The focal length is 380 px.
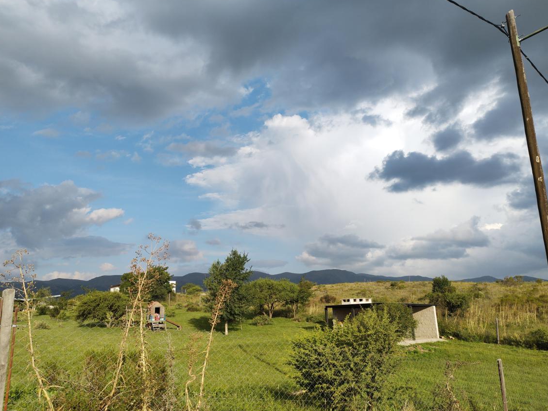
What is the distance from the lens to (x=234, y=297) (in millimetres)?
31274

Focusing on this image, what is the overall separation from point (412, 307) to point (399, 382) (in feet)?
58.8

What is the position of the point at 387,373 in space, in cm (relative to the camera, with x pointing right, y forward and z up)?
(226, 756, -336)

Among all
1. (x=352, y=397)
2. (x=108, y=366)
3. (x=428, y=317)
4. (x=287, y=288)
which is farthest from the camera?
(x=287, y=288)

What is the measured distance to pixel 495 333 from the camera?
26.1 metres

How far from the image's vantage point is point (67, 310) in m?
33.7

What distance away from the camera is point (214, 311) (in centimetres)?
469

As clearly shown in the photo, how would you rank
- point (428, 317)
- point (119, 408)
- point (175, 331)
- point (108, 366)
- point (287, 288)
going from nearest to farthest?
point (119, 408) < point (108, 366) < point (175, 331) < point (428, 317) < point (287, 288)

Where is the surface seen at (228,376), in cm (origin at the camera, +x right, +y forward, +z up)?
(-163, 1327, -607)

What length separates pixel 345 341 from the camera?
7.92 metres

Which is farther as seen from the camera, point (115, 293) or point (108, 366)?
point (115, 293)

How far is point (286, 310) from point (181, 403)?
35.8 metres

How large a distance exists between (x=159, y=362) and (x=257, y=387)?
4474mm

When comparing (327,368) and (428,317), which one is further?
(428,317)

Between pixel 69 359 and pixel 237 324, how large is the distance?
2413 centimetres

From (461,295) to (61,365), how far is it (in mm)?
32547

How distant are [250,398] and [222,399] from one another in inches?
29.7

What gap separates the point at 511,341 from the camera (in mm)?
24859

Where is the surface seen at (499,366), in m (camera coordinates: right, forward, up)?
(5.08, 8.60, -3.64)

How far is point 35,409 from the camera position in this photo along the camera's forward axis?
20.8ft

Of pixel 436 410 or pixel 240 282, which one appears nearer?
pixel 436 410

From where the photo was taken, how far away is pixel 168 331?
576cm

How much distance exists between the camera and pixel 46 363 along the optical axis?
299 inches
